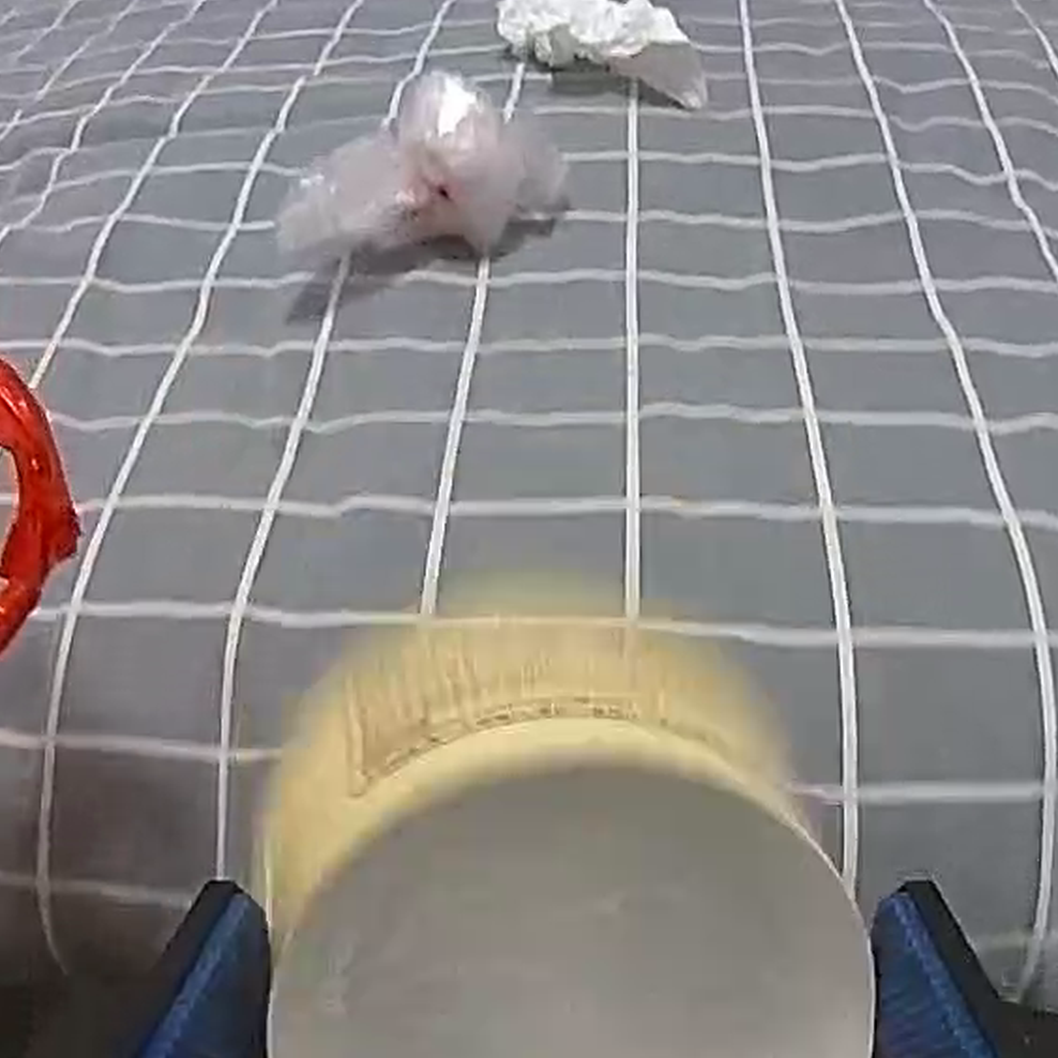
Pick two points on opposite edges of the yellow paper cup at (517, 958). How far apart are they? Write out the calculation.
Physical size ≈ 5.3 cm
Edges: (275, 967), (868, 946)
Size in the image = √((868 - 275)² + (967 - 946)²) = 593 px
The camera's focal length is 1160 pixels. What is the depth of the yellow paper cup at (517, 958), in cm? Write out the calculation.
Depth = focal length · physical size / size in the image = 1160 · 5.3 / 593 = 10.4 cm
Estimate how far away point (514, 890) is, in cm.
9.5
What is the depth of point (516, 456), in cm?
30.8
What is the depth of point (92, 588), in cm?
29.2
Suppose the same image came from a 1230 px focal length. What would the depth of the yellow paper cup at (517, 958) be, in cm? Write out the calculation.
Depth = focal length · physical size / size in the image = 1230 · 5.3 / 593 = 11.0 cm
